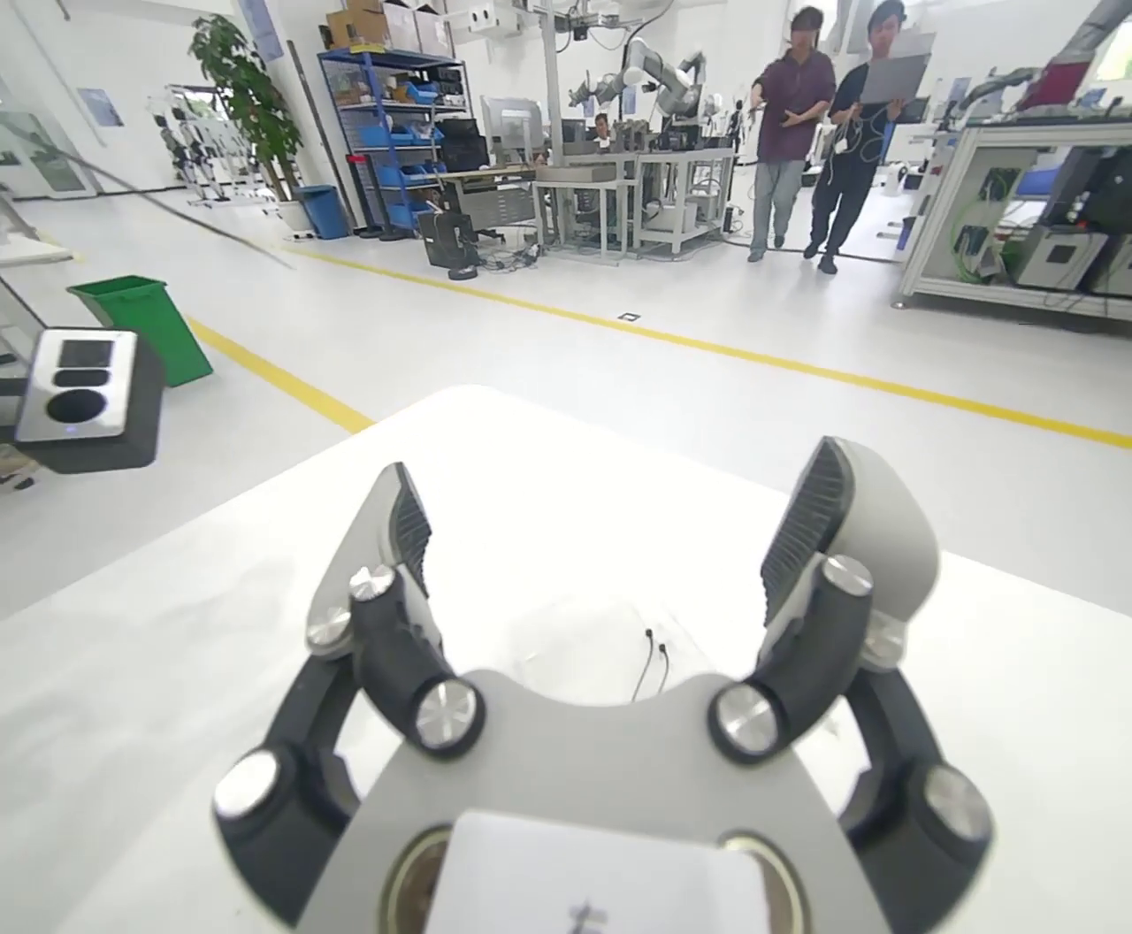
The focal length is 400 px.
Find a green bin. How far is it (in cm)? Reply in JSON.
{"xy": [155, 312], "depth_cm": 175.7}
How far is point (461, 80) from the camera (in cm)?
405.5
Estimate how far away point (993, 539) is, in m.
1.115
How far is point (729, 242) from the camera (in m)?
4.023
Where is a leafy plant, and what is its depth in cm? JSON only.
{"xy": [230, 63], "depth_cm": 357.5}
